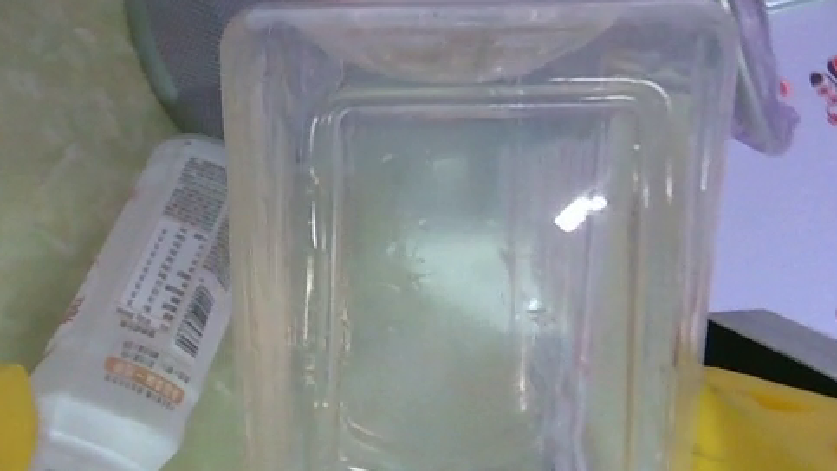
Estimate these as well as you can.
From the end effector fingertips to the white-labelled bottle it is 20.4 cm.
